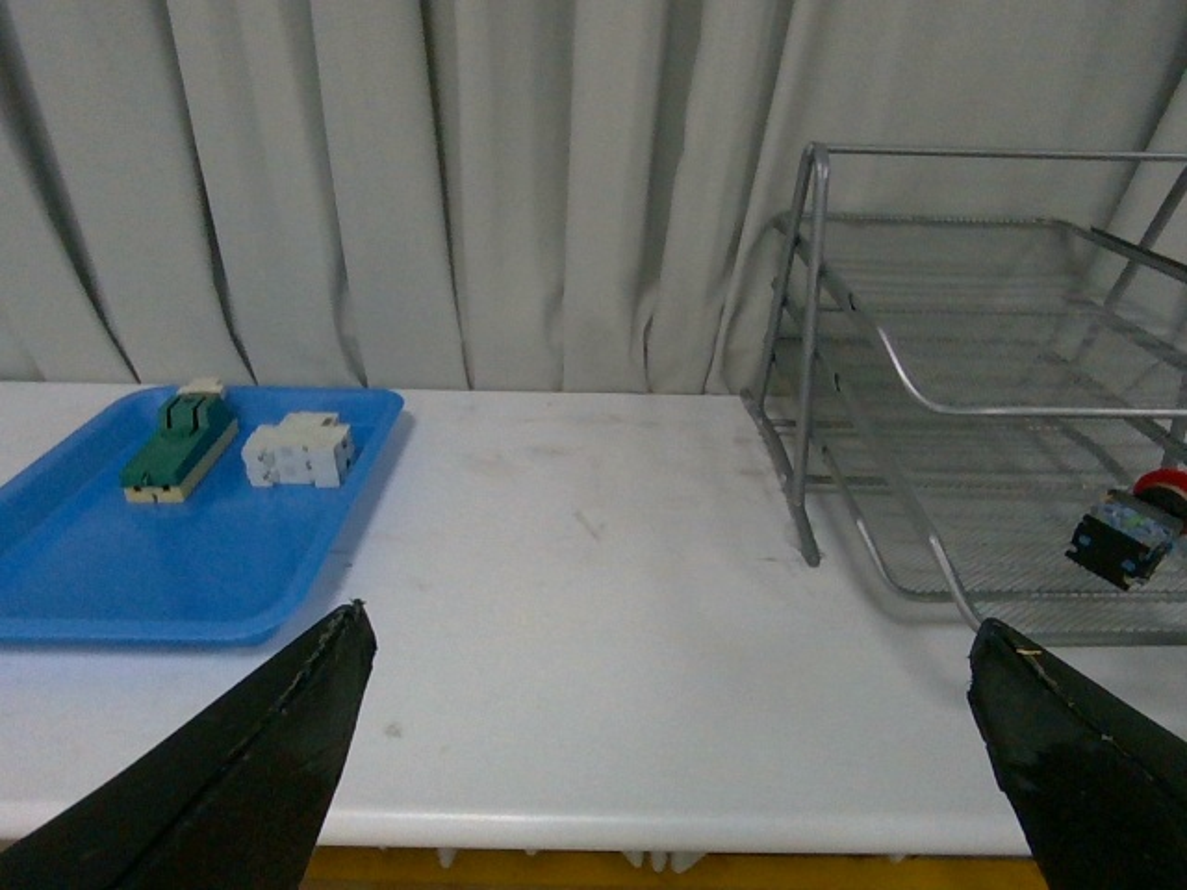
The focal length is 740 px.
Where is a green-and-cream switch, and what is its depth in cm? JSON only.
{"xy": [180, 444], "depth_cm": 59.1}
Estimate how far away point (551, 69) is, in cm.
58.6
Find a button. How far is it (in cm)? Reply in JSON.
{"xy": [1126, 534], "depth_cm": 34.9}
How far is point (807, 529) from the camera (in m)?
0.544
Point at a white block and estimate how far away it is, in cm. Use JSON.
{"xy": [303, 451], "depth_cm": 58.0}
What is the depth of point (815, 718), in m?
0.409
